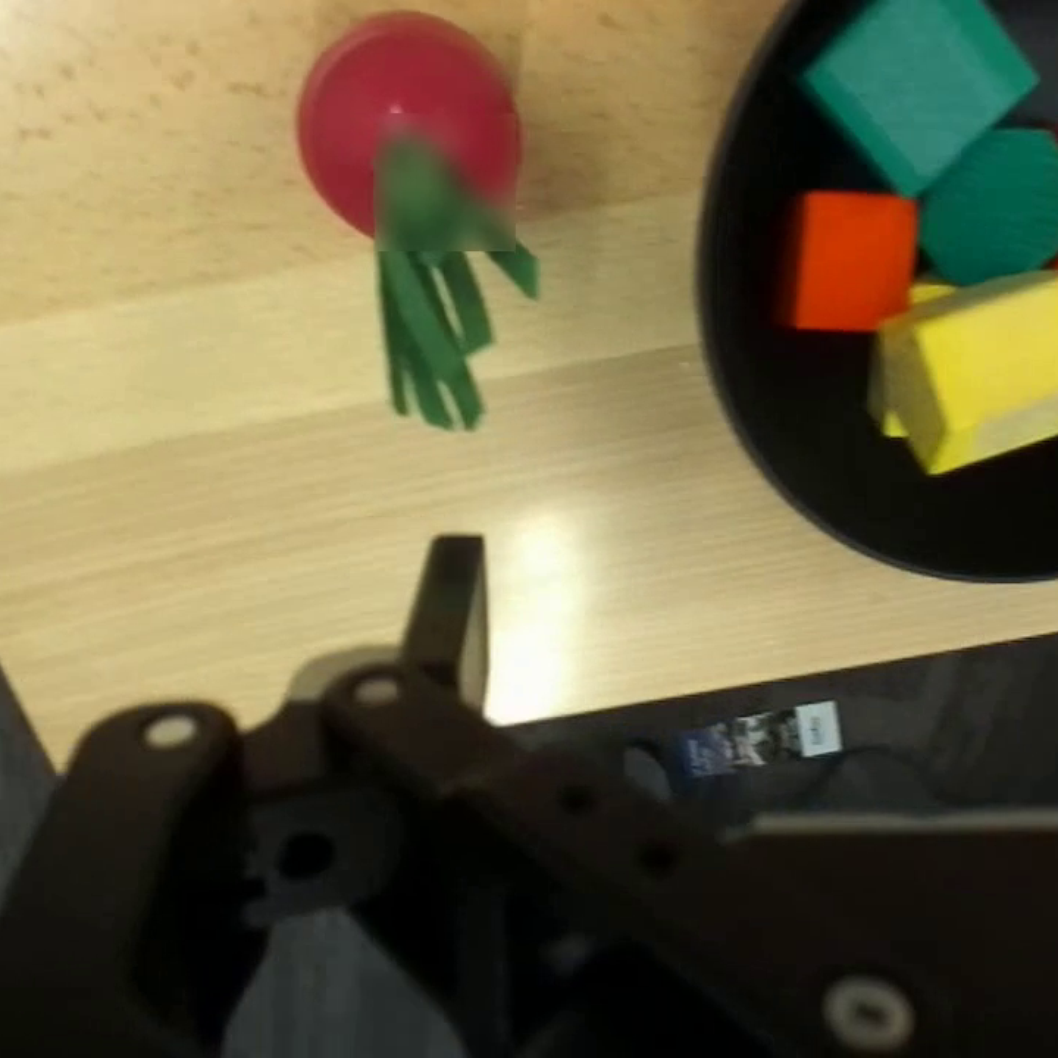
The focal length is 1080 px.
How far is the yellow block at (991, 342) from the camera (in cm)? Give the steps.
Real size ≈ 3.9 cm
Opposite edges: (974, 287), (1024, 445)
Apparent size = √((1024 - 974)² + (445 - 287)²) = 166 px
Distance = focal length · real size / apparent size = 1080 · 3.9 / 166 = 25.4 cm
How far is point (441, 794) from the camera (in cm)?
9.4
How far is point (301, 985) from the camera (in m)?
1.68
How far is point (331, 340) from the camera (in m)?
0.31
